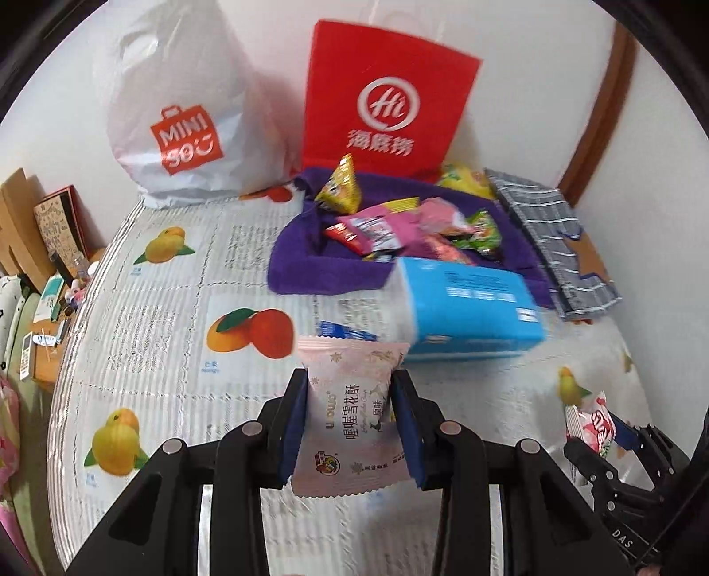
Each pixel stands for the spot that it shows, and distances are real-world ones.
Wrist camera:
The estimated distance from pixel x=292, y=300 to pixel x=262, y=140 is 0.230 m.
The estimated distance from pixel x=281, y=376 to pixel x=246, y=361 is 0.034 m.
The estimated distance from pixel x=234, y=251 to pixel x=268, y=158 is 0.154 m.
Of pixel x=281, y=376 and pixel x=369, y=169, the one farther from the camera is pixel x=369, y=169.
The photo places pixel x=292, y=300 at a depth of 0.267 m.
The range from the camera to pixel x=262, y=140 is 0.305 m.
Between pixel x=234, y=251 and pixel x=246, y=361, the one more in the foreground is pixel x=246, y=361.
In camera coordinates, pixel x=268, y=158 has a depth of 0.336 m.
